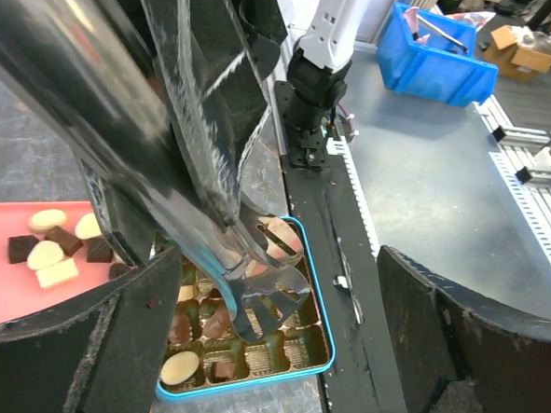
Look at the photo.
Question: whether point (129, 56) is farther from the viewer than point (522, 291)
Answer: no

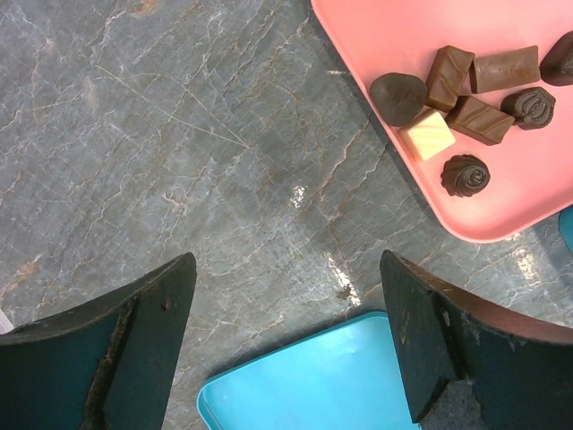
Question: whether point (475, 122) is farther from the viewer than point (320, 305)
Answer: no

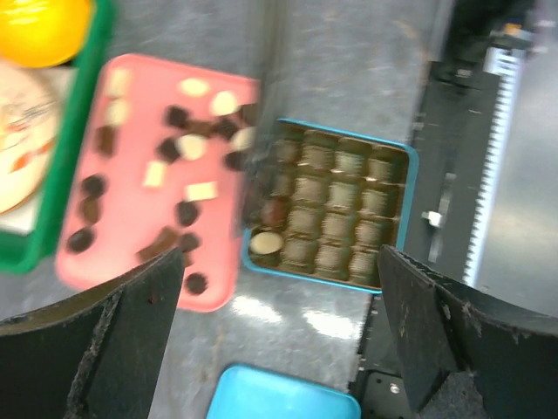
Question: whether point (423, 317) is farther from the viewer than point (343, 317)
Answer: no

